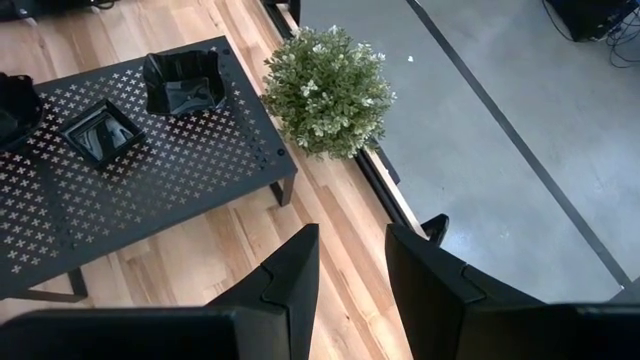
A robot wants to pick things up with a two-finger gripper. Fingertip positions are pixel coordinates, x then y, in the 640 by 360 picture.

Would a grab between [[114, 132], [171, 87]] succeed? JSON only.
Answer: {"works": false, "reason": "finger_hits_object"}

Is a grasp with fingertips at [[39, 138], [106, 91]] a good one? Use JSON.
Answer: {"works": false, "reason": "misses"}

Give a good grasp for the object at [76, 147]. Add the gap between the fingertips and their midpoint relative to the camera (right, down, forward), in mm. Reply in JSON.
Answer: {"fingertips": [[71, 163], [137, 116]], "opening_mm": 86, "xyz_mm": [-252, -49, 369]}

